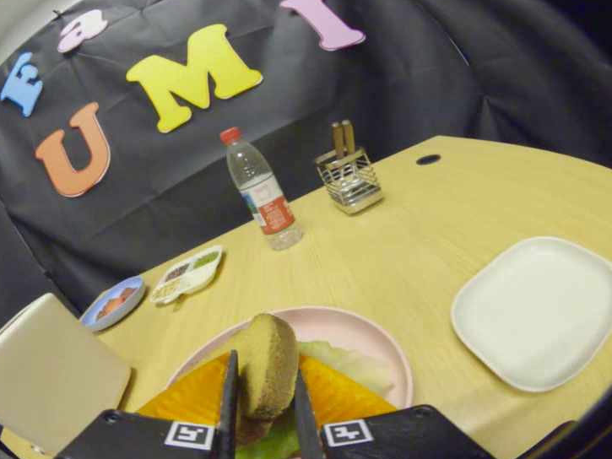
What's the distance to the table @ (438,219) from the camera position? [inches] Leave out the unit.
13

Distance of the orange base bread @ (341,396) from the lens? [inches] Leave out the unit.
4

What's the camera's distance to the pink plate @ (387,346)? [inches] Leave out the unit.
6

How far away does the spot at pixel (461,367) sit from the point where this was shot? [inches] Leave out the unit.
6

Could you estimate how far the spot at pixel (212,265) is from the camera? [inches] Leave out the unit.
19

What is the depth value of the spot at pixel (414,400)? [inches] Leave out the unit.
5

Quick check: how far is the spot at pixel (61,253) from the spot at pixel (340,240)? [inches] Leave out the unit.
38

